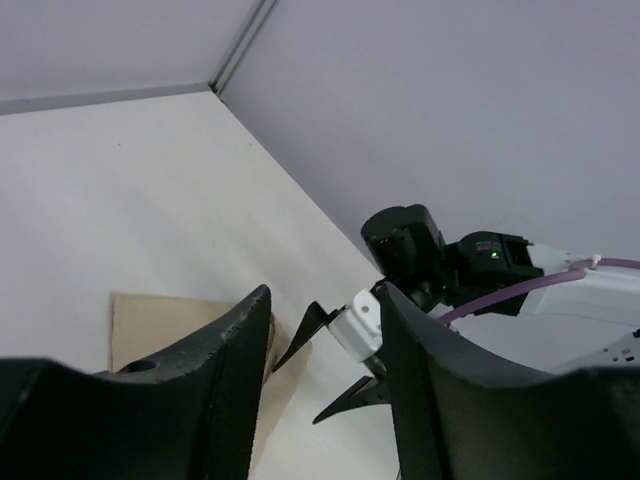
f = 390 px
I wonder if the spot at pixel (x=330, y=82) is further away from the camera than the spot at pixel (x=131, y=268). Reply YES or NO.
YES
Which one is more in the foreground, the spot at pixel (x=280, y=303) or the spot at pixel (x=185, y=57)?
the spot at pixel (x=280, y=303)
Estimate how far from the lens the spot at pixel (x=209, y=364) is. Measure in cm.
approximately 7.7 cm
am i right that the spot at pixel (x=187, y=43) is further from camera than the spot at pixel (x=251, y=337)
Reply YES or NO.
YES
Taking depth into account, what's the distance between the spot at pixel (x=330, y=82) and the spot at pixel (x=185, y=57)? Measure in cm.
approximately 26.9 cm
